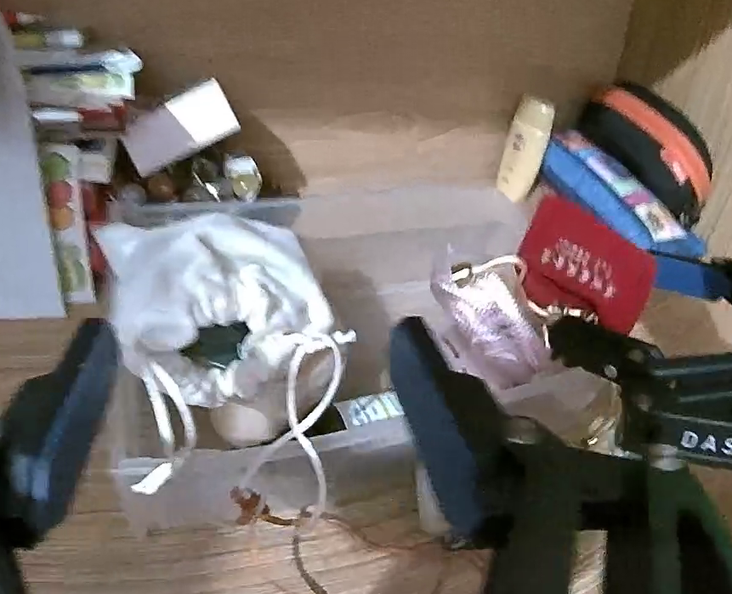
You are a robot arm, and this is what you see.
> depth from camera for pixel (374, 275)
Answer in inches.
14.9 inches
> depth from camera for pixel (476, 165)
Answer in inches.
19.9 inches
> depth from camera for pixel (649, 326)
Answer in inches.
15.5 inches
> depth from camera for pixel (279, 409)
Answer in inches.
8.2 inches
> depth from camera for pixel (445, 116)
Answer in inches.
17.8 inches
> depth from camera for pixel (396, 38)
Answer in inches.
15.0 inches
